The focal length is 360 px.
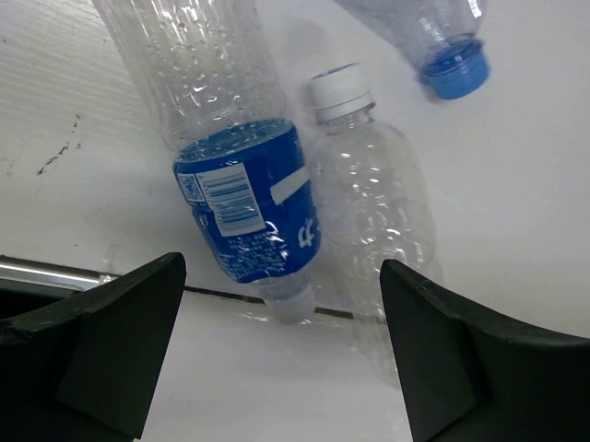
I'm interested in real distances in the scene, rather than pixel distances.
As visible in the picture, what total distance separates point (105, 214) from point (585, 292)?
42.2 cm

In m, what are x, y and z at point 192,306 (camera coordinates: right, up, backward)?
(-0.069, -0.055, -0.243)

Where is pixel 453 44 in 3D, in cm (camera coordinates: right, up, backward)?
(8.8, 10.0, -19.9)

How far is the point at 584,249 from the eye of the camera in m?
0.324

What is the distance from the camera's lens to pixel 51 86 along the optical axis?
17.9cm

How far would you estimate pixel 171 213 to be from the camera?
217mm

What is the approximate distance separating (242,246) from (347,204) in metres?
0.095

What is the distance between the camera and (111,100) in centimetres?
18.7

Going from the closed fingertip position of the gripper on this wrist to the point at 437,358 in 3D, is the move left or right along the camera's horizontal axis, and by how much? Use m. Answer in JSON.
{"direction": "right", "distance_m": 0.042}

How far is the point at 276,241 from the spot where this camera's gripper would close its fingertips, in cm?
2.7

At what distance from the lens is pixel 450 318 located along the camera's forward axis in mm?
84

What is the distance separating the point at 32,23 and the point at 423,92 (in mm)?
214

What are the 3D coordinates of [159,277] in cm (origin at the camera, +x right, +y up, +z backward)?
(-4.7, -1.8, -12.5)

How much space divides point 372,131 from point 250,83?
82 mm

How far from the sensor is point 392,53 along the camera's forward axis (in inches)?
8.48

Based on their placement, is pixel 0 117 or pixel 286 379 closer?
pixel 0 117

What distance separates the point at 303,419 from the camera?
1.012 feet

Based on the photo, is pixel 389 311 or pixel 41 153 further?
pixel 41 153

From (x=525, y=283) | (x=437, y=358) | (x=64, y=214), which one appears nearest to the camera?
(x=437, y=358)

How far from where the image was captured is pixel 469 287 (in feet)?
0.998

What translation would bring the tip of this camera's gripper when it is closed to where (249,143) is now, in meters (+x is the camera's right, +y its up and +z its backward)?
(-0.014, 0.052, -0.008)

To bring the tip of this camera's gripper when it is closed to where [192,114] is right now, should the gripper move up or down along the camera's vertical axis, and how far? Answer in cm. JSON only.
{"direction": "up", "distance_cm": 7.7}

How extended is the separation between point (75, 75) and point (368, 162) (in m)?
0.171

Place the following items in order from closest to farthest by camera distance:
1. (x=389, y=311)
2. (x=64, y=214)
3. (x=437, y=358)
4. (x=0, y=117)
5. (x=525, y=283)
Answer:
(x=437, y=358) < (x=389, y=311) < (x=0, y=117) < (x=64, y=214) < (x=525, y=283)

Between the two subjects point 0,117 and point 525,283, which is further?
point 525,283

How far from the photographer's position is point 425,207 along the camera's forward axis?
26.3 centimetres

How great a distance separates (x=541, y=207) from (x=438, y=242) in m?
0.096
